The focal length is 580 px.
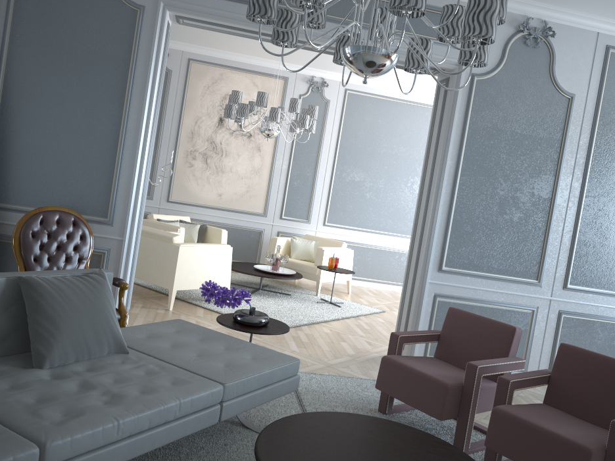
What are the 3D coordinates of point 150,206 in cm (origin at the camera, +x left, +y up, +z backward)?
(199, 31, -738)

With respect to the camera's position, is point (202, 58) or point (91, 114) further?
point (202, 58)

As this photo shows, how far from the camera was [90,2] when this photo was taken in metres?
3.68

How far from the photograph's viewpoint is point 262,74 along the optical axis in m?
7.45

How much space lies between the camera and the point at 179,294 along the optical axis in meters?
5.51

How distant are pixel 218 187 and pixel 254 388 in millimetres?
5237

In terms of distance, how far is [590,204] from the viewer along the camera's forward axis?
4382 mm

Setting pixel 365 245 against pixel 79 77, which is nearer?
pixel 79 77

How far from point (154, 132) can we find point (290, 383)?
7.02ft

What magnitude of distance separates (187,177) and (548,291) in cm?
465

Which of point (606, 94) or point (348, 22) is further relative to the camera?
point (606, 94)

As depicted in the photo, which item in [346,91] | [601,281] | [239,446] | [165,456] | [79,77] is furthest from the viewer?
[346,91]

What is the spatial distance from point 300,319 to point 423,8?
12.4ft

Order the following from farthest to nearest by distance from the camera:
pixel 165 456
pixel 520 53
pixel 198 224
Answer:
1. pixel 198 224
2. pixel 520 53
3. pixel 165 456

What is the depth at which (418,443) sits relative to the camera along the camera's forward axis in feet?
7.78

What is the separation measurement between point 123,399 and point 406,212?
6.34 meters

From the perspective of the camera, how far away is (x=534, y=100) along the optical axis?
13.9 feet

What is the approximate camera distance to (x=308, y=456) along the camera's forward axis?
2095 mm

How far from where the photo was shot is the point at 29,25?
363 cm

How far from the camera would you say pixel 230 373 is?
2.45m

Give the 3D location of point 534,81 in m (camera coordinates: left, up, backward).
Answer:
(-1.65, 1.09, -4.22)

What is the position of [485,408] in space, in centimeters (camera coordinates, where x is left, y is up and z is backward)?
(-92, -92, -306)

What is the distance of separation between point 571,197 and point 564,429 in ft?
7.71
